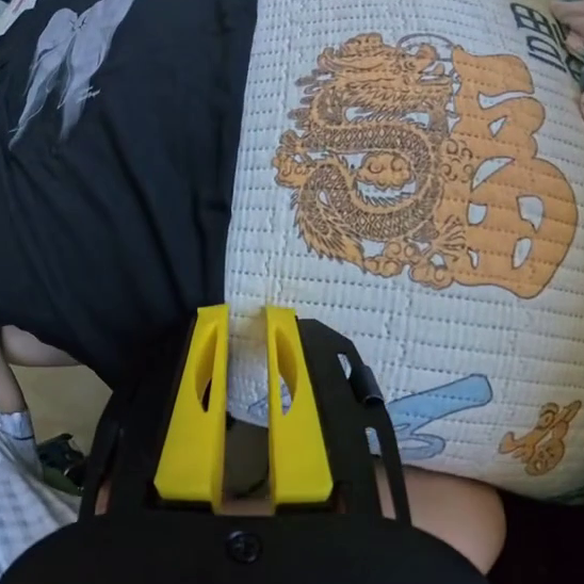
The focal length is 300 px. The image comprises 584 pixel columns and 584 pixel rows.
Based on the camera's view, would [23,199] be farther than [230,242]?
Yes

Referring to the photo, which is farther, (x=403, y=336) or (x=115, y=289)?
(x=115, y=289)

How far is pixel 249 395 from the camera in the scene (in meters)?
0.195

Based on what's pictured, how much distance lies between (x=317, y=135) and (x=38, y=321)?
13.76 inches

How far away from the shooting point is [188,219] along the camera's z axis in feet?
0.637

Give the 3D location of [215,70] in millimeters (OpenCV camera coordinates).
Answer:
(-51, -167, 187)

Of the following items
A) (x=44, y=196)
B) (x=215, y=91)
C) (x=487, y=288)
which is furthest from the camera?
(x=44, y=196)

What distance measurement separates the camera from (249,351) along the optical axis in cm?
18.7

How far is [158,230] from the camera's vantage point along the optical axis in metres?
0.198

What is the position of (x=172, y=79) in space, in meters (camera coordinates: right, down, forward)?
(-0.090, -0.173, 0.195)

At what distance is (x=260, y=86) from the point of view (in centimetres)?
18.4

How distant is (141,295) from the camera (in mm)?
208

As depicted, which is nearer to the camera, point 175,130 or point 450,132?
point 450,132

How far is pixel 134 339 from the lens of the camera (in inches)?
8.50

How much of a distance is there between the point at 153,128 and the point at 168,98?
0.027 m

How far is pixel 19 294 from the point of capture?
26.6 cm

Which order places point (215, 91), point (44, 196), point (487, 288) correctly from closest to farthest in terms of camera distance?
point (487, 288), point (215, 91), point (44, 196)

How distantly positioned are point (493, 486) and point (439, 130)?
231 mm

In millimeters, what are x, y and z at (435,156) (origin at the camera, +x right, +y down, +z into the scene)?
(85, -80, 158)

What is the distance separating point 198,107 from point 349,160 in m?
0.117

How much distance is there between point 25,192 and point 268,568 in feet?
1.349

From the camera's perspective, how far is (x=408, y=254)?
0.536 feet

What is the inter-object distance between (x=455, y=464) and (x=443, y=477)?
1.3 cm
